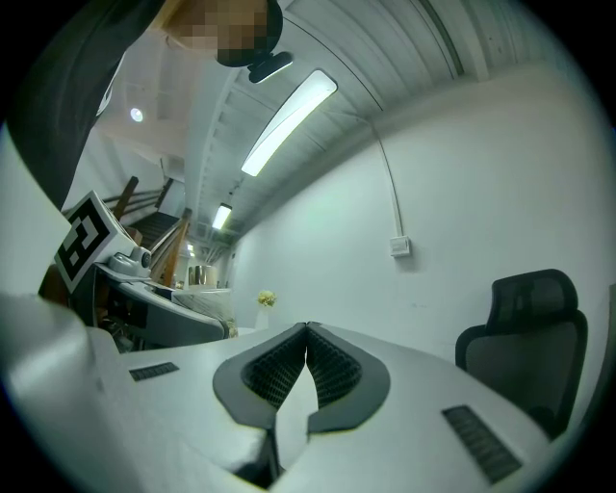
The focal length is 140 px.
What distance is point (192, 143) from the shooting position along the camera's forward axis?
109.3 cm

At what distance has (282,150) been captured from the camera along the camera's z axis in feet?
4.115

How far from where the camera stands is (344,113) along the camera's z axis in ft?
3.019

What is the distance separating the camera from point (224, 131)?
106.7 cm

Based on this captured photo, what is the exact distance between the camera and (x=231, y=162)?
1387 mm

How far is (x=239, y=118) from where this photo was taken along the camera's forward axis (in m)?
0.981

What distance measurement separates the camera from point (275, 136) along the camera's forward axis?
3.043 ft

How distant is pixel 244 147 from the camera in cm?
124.6
